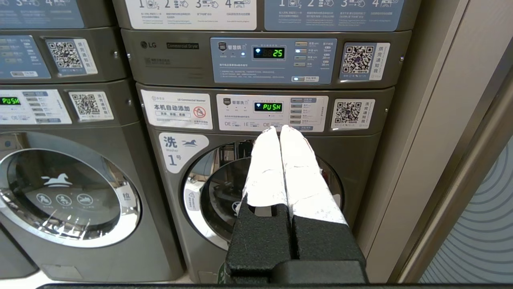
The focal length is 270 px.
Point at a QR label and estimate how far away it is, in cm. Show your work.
Position in the image: (351, 117)
Edge pixels: (332, 114), (371, 114)
Size in the image = 371 − 332 = 39 px
True size ≈ 10.3 cm
Distance = focal length × true size / size in the image = 270 × 10.3 / 39 = 71.3 cm
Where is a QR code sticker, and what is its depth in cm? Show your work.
Position in the image: (358, 54)
Edge pixels: (343, 58), (371, 60)
Size in the image = √((371 − 343)² + (60 − 58)²) = 28 px
True size ≈ 6.6 cm
Distance = focal length × true size / size in the image = 270 × 6.6 / 28 = 63.6 cm
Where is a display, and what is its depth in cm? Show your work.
Position in the image: (262, 52)
Edge pixels: (253, 52), (284, 52)
Size in the image = 284 − 253 = 31 px
True size ≈ 7.1 cm
Distance = focal length × true size / size in the image = 270 × 7.1 / 31 = 61.8 cm
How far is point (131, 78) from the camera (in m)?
0.725
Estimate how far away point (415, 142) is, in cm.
70.5
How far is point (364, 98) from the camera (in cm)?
66.3
